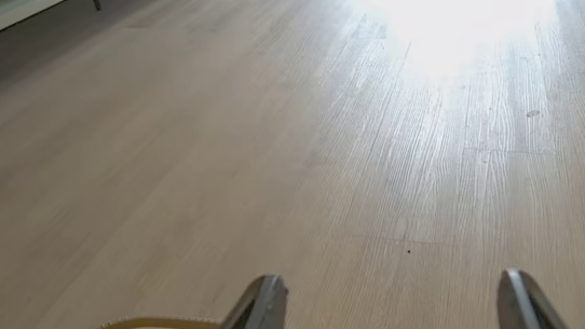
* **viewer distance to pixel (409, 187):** 0.93 m
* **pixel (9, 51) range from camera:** 1.76 m
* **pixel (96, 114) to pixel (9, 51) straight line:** 0.63 m
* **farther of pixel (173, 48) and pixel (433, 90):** Pixel (173, 48)
